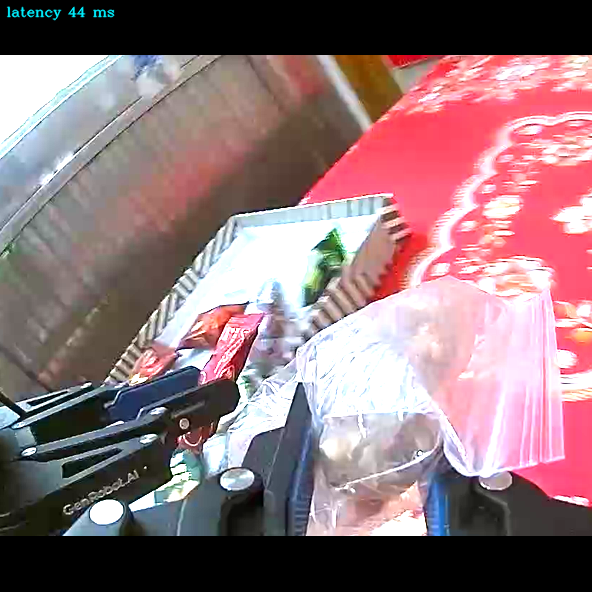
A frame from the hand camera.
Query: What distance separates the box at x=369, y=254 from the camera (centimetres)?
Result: 30.6 cm
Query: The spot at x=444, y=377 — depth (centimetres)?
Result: 10.1 cm
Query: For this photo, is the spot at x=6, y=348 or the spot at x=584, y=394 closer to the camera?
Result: the spot at x=584, y=394
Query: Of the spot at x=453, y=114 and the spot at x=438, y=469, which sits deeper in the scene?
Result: the spot at x=453, y=114
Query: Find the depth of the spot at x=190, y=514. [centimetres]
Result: 7.1 cm
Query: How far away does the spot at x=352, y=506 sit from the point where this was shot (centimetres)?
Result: 10.0 cm
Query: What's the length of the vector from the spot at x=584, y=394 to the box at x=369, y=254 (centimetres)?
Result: 17.6 cm
